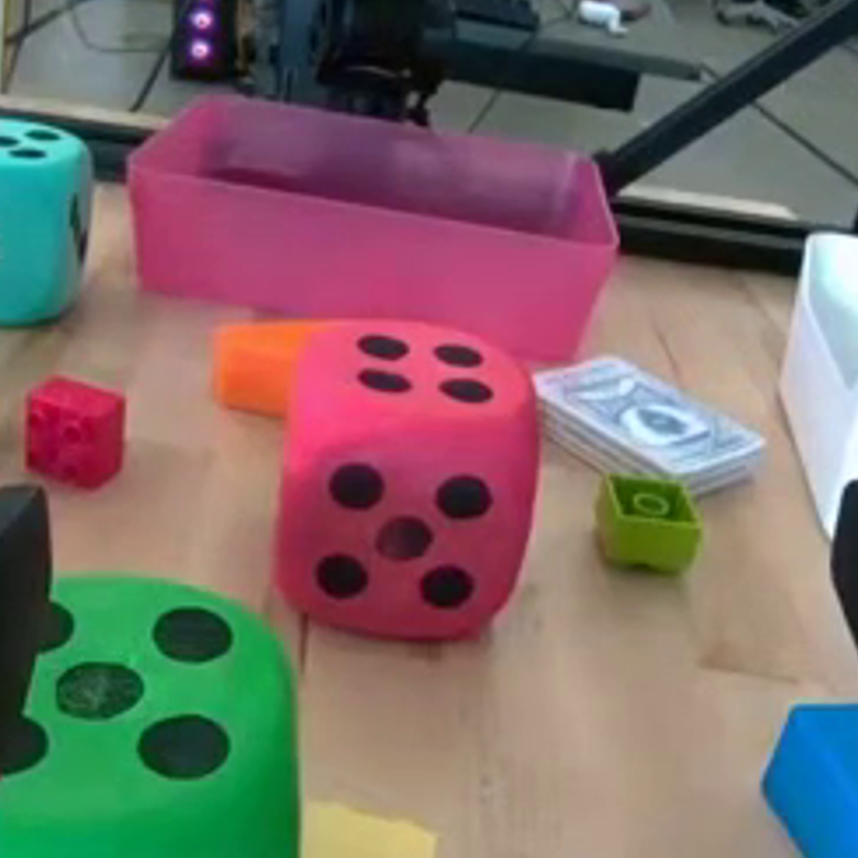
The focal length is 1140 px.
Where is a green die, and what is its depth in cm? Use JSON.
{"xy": [646, 513], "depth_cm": 42.0}
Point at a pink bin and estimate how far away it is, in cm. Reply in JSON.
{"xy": [320, 215], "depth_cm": 55.1}
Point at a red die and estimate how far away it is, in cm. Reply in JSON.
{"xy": [414, 443], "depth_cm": 34.0}
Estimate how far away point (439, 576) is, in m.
0.355
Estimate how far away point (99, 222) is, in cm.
67.5
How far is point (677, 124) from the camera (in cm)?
73.6
